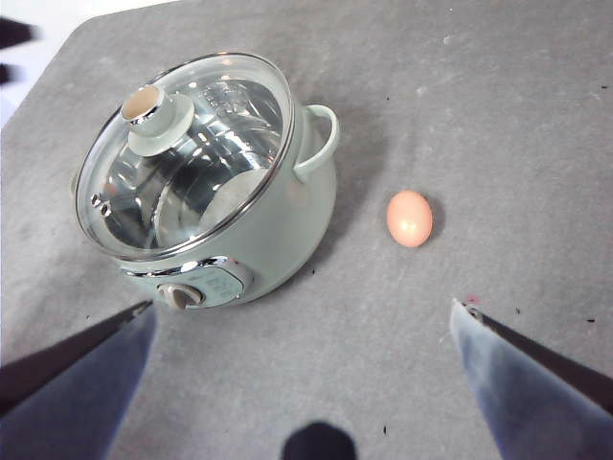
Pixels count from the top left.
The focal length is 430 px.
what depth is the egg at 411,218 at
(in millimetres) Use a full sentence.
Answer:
From where the picture was taken, the egg at 411,218 is about 402 mm away.
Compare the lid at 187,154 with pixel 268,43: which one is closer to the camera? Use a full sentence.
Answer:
Of pixel 268,43 and the lid at 187,154, the one nearer the lens is the lid at 187,154.
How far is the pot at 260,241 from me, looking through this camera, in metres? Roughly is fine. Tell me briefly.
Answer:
The pot at 260,241 sits 0.38 m from the camera.
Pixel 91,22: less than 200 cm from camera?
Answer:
yes
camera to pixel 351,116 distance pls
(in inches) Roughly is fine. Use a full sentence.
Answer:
Seen from the camera, pixel 351,116 lies at a depth of 21 in.
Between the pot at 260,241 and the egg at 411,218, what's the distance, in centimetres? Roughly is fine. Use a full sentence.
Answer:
As the crow flies, the pot at 260,241 to the egg at 411,218 is 14 cm.
